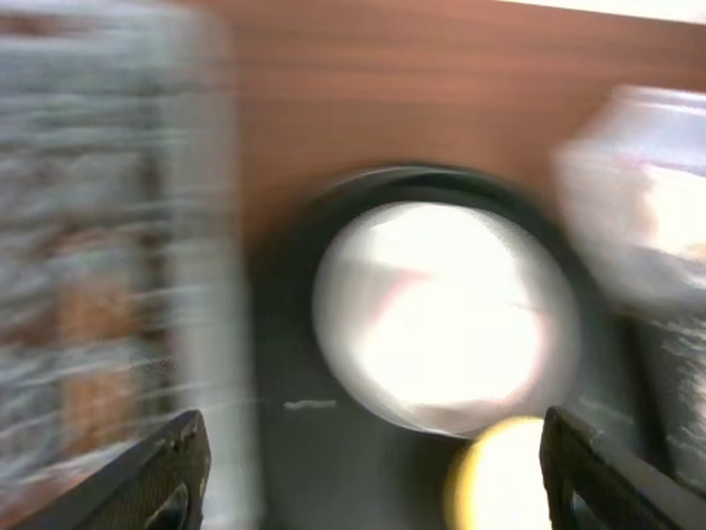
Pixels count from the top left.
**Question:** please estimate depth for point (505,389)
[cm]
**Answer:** About 38.1 centimetres

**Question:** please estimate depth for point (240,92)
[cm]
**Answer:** About 41.7 centimetres

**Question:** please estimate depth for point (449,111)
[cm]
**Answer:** About 46.6 centimetres

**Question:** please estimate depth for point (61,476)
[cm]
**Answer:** About 29.2 centimetres

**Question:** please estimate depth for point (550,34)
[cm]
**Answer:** About 53.8 centimetres

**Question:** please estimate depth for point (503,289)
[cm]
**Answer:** About 41.2 centimetres

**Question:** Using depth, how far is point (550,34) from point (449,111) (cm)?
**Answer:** About 19.1 centimetres

